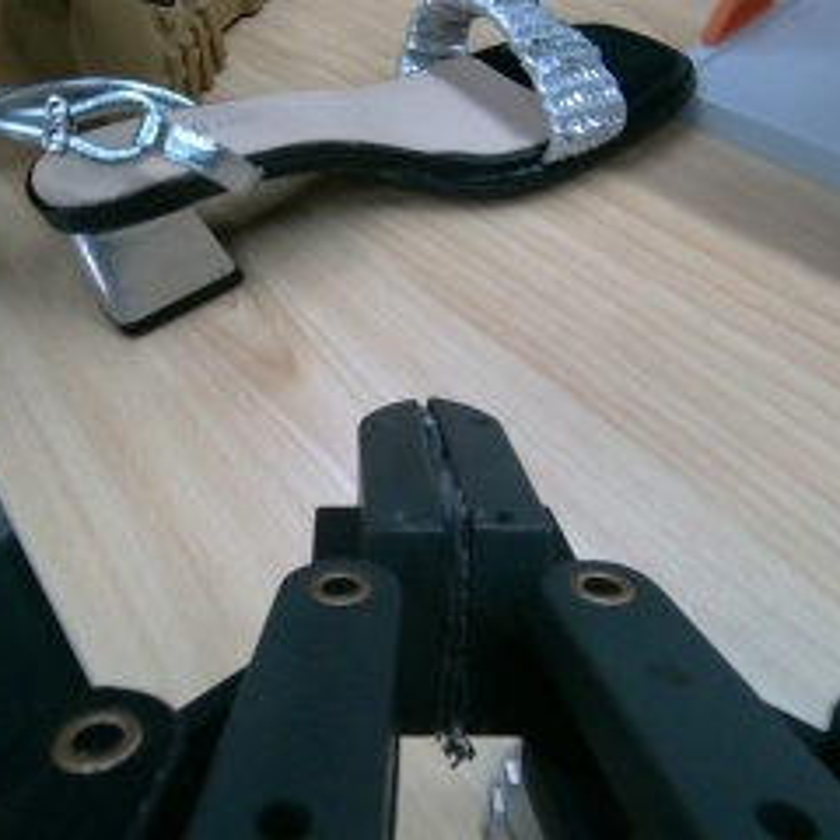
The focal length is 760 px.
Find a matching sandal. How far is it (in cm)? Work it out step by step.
Position in the image: (491, 120)
Edges: (47, 215), (691, 81)
Size in pixels = √((691 − 47)² + (215 − 81)²) = 658 px
Actual size ≈ 23.4 cm
Distance = focal length × actual size ÷ size in pixels = 760 × 23.4 ÷ 658 = 27.0 cm
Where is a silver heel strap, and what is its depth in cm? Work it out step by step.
Position in the image: (33, 113)
Edges: (109, 161), (126, 82)
Size in pixels = √((126 − 109)² + (161 − 82)²) = 81 px
Actual size ≈ 2.5 cm
Distance = focal length × actual size ÷ size in pixels = 760 × 2.5 ÷ 81 = 23.5 cm
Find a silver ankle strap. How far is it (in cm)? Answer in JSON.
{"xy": [586, 106], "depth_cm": 26.1}
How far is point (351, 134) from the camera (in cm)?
27.1
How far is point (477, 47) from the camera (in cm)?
35.2
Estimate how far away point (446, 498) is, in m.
0.086
